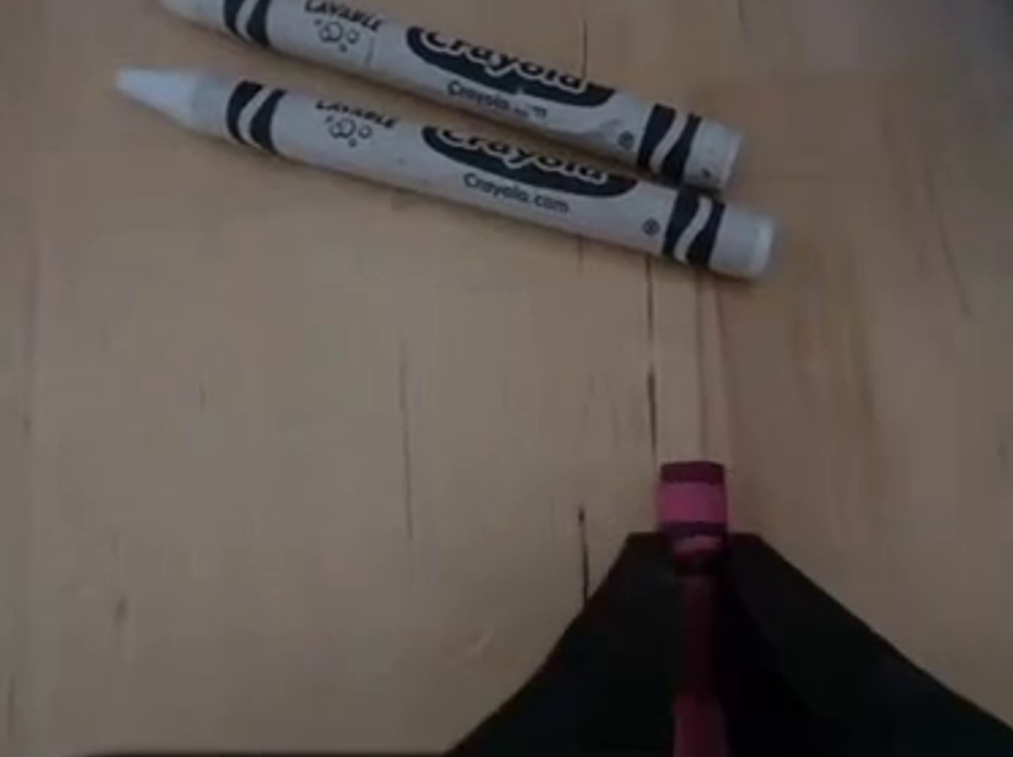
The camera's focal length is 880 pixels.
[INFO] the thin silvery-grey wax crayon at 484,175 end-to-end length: 7.6 cm.
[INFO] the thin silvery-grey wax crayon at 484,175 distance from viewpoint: 9.5 cm.
